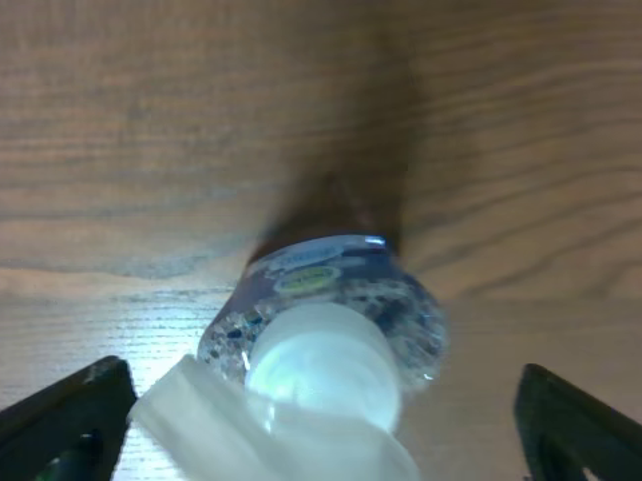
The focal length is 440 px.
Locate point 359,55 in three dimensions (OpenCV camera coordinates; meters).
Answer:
(0.019, -0.092, 0.215)

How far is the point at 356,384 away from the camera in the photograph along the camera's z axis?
0.374 ft

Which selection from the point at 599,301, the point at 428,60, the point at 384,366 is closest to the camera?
the point at 384,366

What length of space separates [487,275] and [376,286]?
11.7cm

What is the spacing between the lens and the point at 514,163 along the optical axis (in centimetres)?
22.5

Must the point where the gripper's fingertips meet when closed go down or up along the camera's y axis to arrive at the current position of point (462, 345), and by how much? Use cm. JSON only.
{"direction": "down", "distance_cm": 2.4}

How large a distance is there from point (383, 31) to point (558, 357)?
0.201 meters

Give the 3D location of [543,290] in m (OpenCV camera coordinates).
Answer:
(0.122, 0.027, 0.237)

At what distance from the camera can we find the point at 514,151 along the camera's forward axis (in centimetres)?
22.4

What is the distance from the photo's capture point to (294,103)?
0.719ft

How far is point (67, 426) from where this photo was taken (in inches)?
2.87

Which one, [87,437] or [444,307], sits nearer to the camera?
[87,437]

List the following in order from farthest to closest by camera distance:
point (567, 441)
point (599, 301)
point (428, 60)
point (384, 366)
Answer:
point (599, 301), point (428, 60), point (384, 366), point (567, 441)

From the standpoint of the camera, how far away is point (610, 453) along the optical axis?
65mm

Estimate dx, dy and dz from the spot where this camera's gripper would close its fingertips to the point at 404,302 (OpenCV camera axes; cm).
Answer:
(2.9, -1.4, 5.1)

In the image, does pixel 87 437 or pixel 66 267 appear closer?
pixel 87 437

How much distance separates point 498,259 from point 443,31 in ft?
0.397

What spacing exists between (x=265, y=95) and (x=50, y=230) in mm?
136

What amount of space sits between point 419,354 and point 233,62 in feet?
0.537

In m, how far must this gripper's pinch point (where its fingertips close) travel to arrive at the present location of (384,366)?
0.029

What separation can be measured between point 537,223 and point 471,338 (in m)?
0.072

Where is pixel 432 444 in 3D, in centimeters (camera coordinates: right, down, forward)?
(6.6, 12.0, 25.5)

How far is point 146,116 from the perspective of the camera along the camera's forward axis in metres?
0.220

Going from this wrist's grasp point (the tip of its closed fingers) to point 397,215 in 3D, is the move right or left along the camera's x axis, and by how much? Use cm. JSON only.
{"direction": "right", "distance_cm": 4.1}

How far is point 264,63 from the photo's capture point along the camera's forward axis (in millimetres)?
215

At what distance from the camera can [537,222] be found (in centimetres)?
23.0

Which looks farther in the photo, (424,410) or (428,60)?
(424,410)
